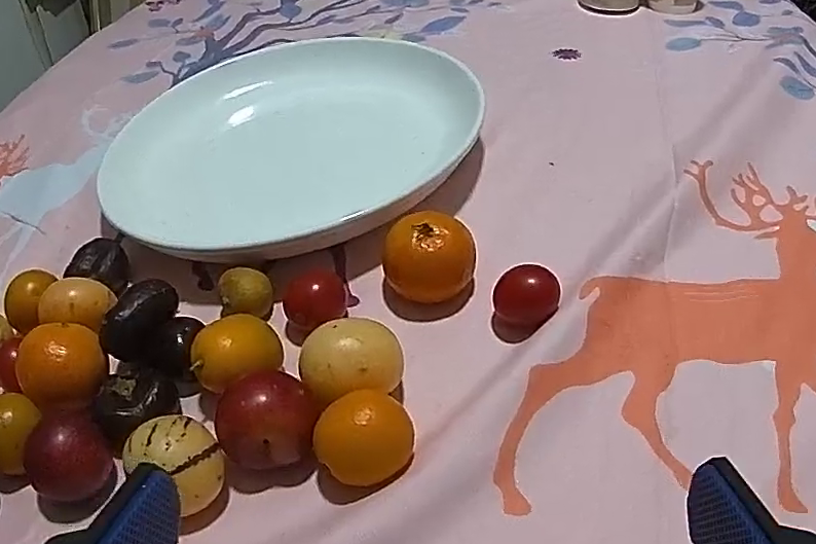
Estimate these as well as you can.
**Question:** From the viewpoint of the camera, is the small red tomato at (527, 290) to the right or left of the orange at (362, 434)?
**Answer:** Right.

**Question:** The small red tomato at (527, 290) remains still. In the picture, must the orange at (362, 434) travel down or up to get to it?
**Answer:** Up.

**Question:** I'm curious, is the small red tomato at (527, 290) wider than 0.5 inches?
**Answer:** Yes.

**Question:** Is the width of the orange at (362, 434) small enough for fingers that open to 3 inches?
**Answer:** Yes.

